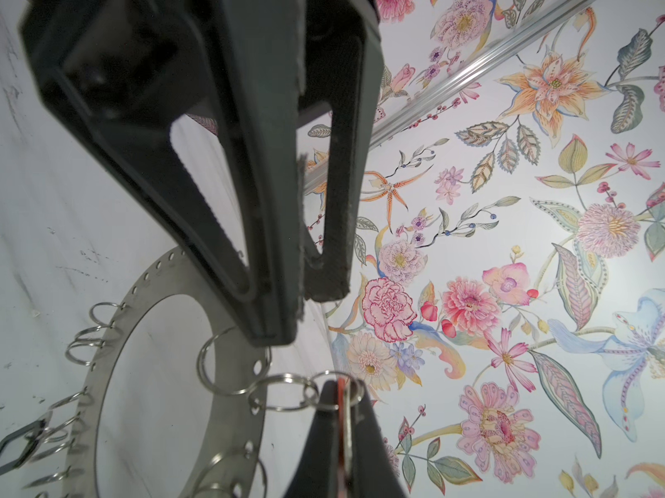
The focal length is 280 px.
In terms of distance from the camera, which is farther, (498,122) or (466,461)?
(498,122)

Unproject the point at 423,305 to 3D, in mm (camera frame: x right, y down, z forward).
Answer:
(219, 125, 670)

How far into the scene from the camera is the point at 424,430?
0.607 metres

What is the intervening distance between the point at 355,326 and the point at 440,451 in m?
0.300

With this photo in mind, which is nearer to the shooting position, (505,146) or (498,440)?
(498,440)

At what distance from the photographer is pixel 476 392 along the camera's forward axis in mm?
575

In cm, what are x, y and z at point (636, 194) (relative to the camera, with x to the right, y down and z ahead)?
(58.1, -9.7, 50.7)

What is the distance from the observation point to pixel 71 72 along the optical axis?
61 millimetres

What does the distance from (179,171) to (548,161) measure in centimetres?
75.5

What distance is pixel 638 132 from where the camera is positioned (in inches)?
20.63

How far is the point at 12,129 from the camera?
12.70 inches

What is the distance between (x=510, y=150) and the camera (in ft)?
2.112

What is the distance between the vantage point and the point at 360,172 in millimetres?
88

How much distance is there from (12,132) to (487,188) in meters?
0.807

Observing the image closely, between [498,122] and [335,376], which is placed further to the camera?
[498,122]

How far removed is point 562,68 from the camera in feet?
2.037

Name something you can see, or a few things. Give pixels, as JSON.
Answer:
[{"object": "keyring", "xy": [128, 320]}]
